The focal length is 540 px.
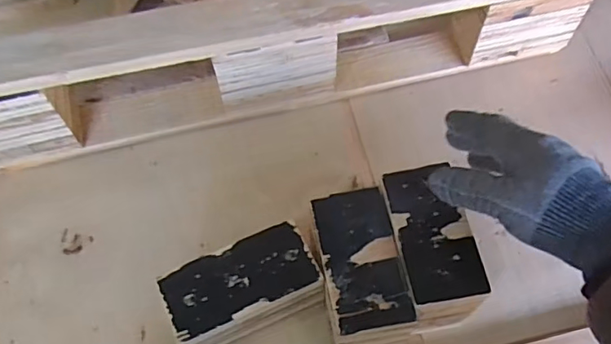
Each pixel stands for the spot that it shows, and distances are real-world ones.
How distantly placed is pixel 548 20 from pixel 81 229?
20.41 inches

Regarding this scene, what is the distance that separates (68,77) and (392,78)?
1.068 feet

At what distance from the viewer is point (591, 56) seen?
24.09 inches

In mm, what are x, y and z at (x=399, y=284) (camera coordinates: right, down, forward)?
(71, 86, 399)

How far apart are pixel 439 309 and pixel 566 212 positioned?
122 millimetres

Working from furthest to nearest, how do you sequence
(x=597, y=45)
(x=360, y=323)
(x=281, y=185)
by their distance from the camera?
(x=597, y=45), (x=281, y=185), (x=360, y=323)

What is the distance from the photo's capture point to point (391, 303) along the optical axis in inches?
15.42

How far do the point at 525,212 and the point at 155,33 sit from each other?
35.2cm

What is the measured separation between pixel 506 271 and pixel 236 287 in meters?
0.26

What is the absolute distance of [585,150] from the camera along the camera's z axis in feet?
1.84

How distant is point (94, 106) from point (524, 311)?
0.48 meters

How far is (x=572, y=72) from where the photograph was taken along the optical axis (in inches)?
23.38

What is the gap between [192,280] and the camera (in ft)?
1.34

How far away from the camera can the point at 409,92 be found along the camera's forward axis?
0.59m

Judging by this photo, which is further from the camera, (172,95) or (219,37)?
(172,95)

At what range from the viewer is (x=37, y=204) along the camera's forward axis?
0.55 metres

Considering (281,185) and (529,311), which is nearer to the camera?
(529,311)

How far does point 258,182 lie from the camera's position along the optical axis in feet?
1.81

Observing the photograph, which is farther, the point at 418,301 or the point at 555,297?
the point at 555,297

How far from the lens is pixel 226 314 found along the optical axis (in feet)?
1.29

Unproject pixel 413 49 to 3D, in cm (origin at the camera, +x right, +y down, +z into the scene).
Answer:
(12.0, -13.4, 60.7)

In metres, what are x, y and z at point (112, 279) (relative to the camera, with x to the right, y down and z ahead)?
(-0.182, 0.102, 0.503)

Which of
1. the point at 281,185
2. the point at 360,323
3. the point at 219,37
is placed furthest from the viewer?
the point at 281,185
